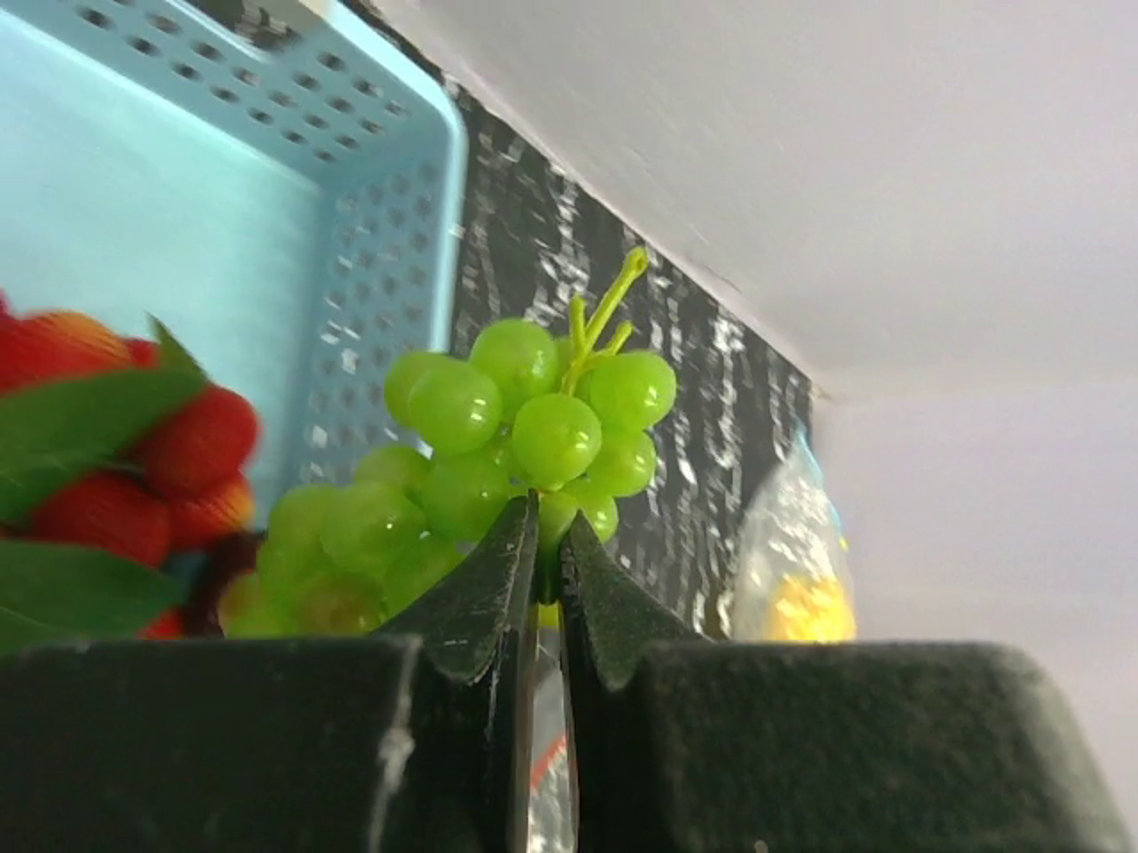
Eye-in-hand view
1. At which pixel can you see the basket, and how far away, in mm?
(356, 214), 297 millimetres
2. Measure the width of the grape at (534, 427) from the image. Report lengths in mm.
19 millimetres
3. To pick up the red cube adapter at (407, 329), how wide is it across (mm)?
No red cube adapter in this image
